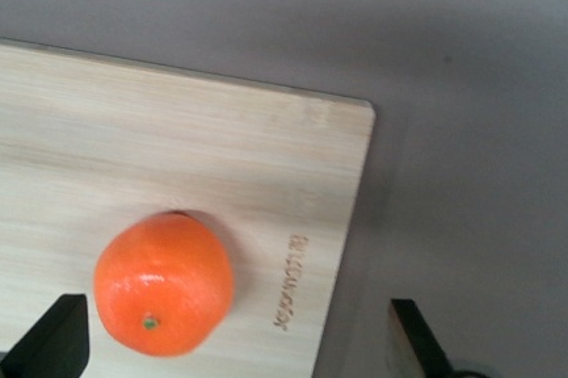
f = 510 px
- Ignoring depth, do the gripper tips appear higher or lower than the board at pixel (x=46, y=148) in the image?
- In the image, the gripper tips appear lower than the board at pixel (x=46, y=148).
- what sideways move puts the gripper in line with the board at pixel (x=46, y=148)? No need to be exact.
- For the board at pixel (x=46, y=148): 5 inches left.
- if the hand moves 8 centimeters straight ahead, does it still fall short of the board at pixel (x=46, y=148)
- Yes.
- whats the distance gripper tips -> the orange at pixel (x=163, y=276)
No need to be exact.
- The fingertips are 4 inches from the orange at pixel (x=163, y=276).
